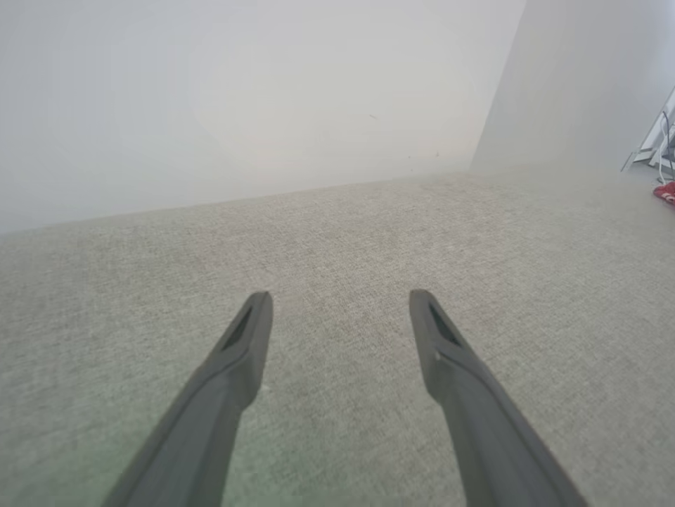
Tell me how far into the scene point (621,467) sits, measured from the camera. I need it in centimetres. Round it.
In camera coordinates, point (621,467) has a depth of 12 centimetres.
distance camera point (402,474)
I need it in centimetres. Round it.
In camera coordinates, point (402,474) has a depth of 12 centimetres.
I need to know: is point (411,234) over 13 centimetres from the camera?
Yes
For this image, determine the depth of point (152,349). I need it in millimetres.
Measured from the camera, point (152,349) is 152 millimetres away.
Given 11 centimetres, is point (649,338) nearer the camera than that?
No
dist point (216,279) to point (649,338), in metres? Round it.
Straight-line distance, point (216,279) to point (649,338): 0.23 metres.
